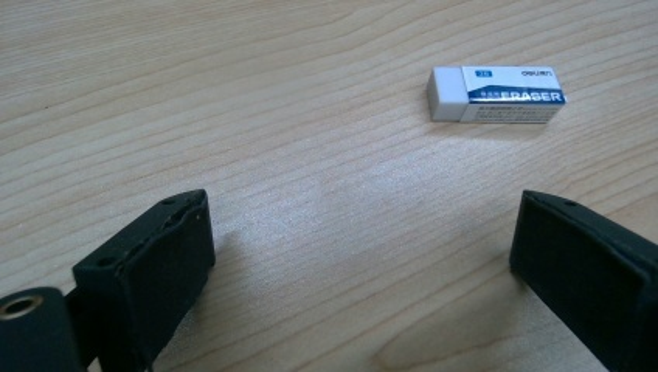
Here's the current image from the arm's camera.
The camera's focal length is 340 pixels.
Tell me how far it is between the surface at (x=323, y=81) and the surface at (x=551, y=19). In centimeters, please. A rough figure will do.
11
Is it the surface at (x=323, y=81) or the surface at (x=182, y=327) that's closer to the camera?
surface at (x=182, y=327)
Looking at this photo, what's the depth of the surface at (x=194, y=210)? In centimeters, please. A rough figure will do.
8
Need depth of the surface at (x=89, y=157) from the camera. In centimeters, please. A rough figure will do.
12
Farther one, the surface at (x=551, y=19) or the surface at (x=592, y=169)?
surface at (x=551, y=19)
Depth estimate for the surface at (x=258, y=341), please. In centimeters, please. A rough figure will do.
9
